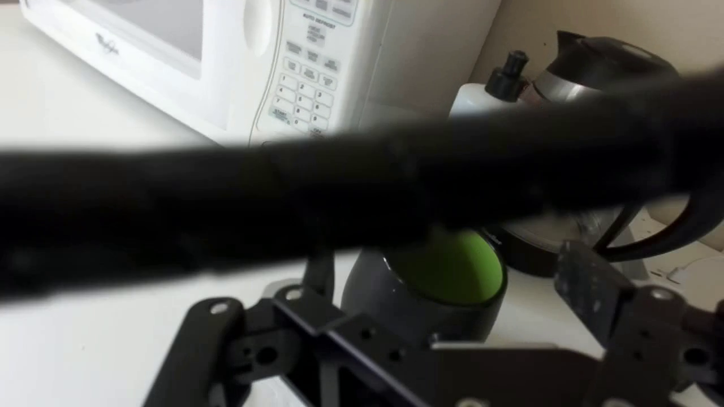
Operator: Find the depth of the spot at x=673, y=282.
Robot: Roughly 46.4cm.
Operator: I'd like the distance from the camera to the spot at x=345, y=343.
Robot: Roughly 8.7cm.
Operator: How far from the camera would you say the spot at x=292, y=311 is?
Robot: Roughly 10.8cm.
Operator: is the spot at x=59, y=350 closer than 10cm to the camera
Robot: No.
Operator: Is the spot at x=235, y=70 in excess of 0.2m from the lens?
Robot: Yes.
